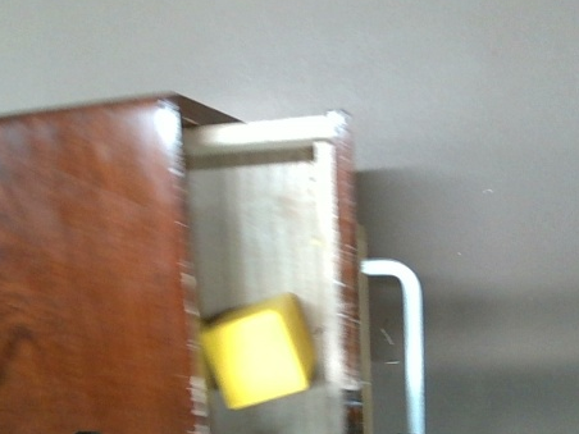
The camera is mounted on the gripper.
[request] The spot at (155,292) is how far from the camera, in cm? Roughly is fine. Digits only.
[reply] 25
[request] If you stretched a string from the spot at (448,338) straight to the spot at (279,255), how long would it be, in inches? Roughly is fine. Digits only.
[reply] 8
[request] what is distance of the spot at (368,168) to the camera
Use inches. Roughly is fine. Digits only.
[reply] 17
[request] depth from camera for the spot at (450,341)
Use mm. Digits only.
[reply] 422
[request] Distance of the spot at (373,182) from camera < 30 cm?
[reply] No.
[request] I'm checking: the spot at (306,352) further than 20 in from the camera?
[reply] No.
